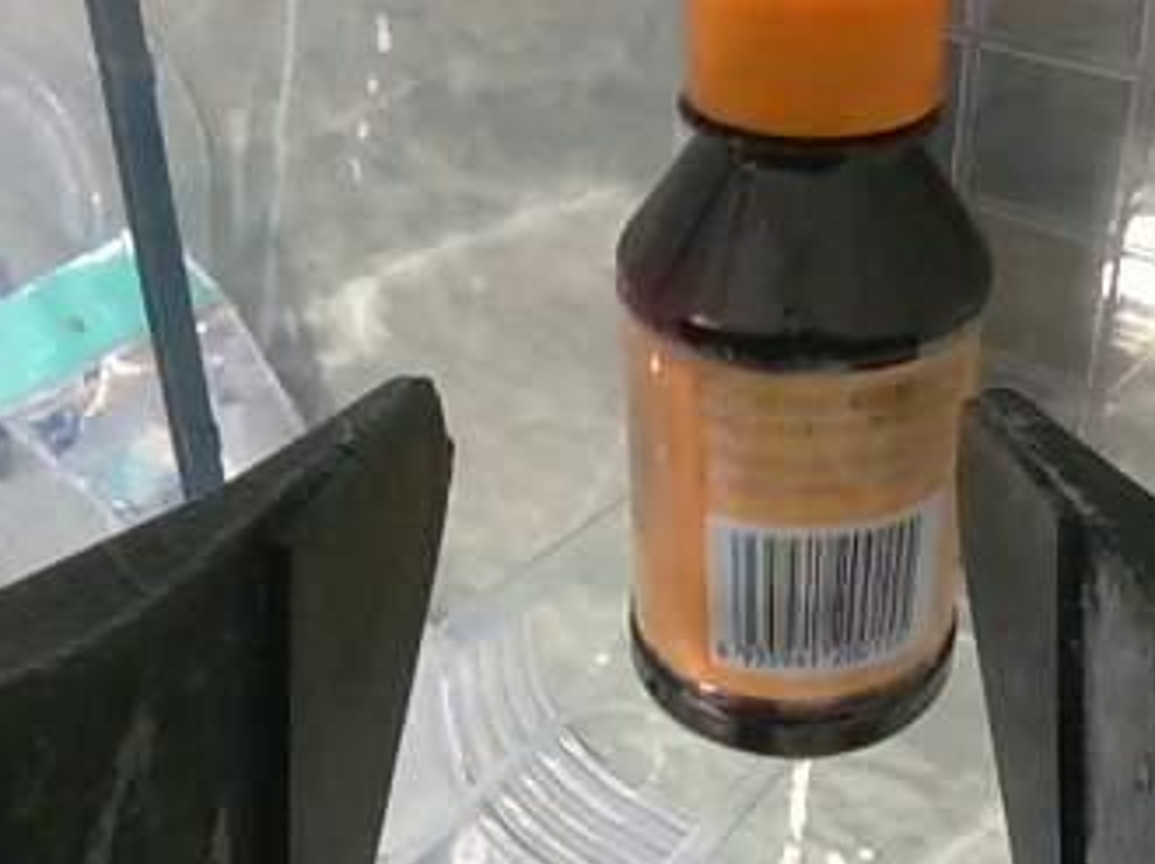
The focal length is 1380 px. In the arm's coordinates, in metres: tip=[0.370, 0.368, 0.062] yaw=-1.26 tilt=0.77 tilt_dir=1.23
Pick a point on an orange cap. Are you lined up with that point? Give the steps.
Orange cap: at (817, 19)
Where the gripper would land if lowered vertically: (743, 382)
Gap right in the picture ≈ 0.001 m
Gap up in the picture ≈ 0.038 m
Picture right, in the arm's axes = (cos(yaw), sin(yaw)) = (cos(-1.26), sin(-1.26)) = (0.306, -0.952)
Picture up, in the arm's axes = (-sin(yaw), cos(yaw)) = (0.952, 0.306)
Move = gap right × picture right + gap up × picture up = 0.001 × (0.306, -0.952) + 0.038 × (0.952, 0.306) = (0.036, 0.011) m
Goal = tip + move = (0.370, 0.368) + (0.036, 0.011) = (0.406, 0.379) m
Length of the move = √(0.036² + 0.011²) = 0.038 m
Lined up (within 0.02 m)? 0.038 ≥ 0.02, so no
